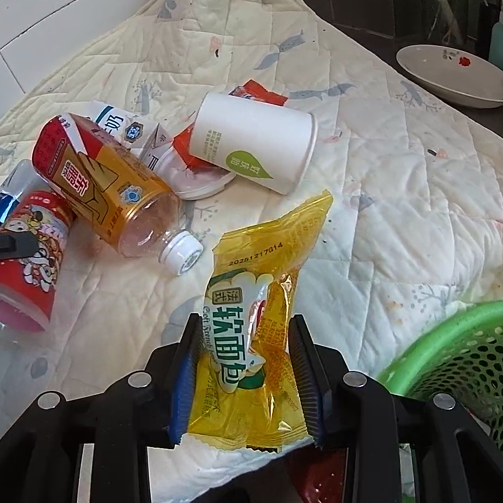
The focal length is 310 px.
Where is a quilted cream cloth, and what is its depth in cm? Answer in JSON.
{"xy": [444, 218], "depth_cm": 19.7}
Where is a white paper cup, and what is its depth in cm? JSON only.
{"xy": [264, 141], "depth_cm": 20.1}
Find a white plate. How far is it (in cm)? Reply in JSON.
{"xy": [458, 76], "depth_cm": 31.4}
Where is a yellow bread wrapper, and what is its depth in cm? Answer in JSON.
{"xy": [245, 403], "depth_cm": 10.6}
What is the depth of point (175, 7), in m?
0.323
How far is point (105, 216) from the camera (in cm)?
20.5
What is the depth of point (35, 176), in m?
0.318
